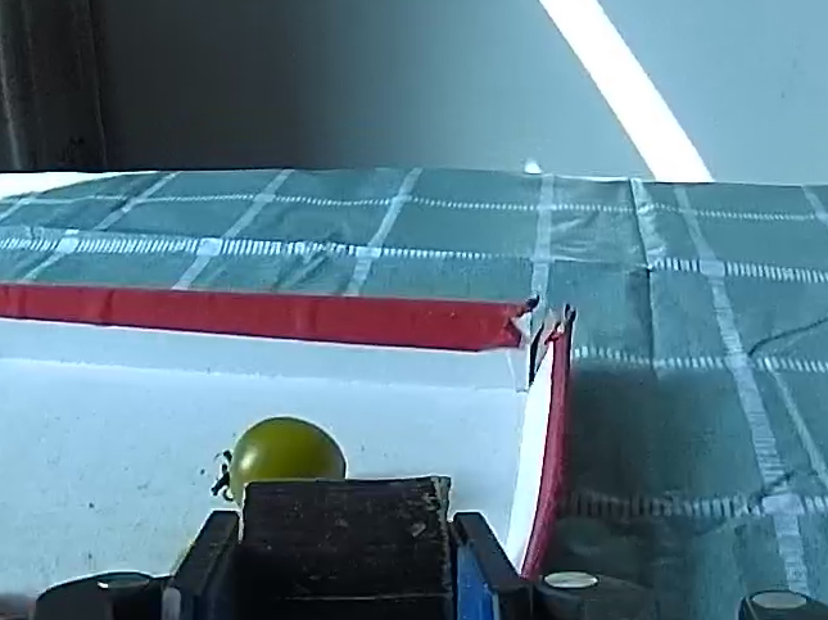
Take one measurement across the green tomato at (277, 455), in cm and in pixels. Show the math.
Physical span ~ 3.4 cm
Edge pixels: (228, 467), (336, 441)
Span in pixels = sqrt((336 - 228)**2 + (467 - 441)**2) = 111 px
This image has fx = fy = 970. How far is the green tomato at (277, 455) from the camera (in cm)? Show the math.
Distance = focal length * physical span / span in pixels = 970 * 3.4 / 111 = 29.7 cm
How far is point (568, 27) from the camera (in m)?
1.070
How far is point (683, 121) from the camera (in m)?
1.043
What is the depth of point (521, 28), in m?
1.098
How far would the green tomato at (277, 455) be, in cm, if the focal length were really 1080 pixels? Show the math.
Distance = focal length * physical span / span in pixels = 1080 * 3.4 / 111 = 33.1 cm
